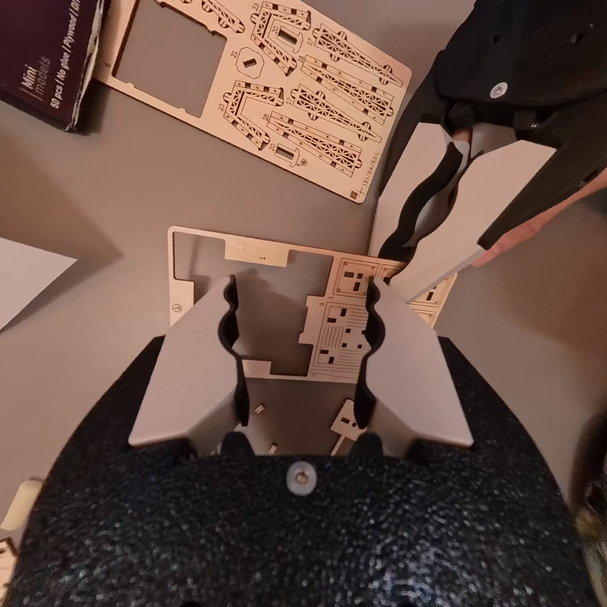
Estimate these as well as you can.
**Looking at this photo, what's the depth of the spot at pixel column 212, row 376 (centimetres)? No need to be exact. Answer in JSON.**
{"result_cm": 8}

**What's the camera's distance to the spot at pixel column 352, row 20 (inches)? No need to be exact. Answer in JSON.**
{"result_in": 6}

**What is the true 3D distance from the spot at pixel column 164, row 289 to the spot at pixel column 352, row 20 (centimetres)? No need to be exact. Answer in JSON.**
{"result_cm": 20}

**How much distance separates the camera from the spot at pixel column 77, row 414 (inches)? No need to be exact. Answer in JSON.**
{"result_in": 6}

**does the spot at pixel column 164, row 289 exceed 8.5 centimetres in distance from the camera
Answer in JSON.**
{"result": true}

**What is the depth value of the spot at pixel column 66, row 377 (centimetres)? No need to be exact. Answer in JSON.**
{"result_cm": 15}

